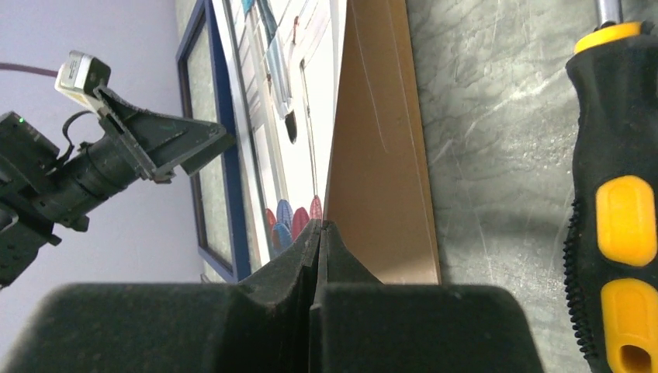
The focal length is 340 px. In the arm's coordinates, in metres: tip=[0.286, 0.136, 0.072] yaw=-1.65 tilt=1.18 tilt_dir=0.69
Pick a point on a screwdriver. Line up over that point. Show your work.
Screwdriver: at (611, 244)
Where the gripper would land: (410, 213)
Offset right in the image ≈ 0.092 m
Offset up in the image ≈ 0.012 m (as if seen from straight overhead; perspective puts the point's pixel below the landing spot)
Image right, in the arm's axes = (cos(yaw), sin(yaw)) = (cos(-1.65), sin(-1.65)) = (-0.079, -0.997)
Image up, in the arm's axes = (-sin(yaw), cos(yaw)) = (0.997, -0.079)
Move = offset right × image right + offset up × image up = 0.092 × (-0.079, -0.997) + 0.012 × (0.997, -0.079) = (0.005, -0.093) m
Goal = tip + move = (0.286, 0.136) + (0.005, -0.093) = (0.291, 0.043) m
Distance to move = √(0.005² + (-0.093)²) = 0.093 m
Lined up already (within 0.02 m)? 0.093 ≥ 0.02, so no
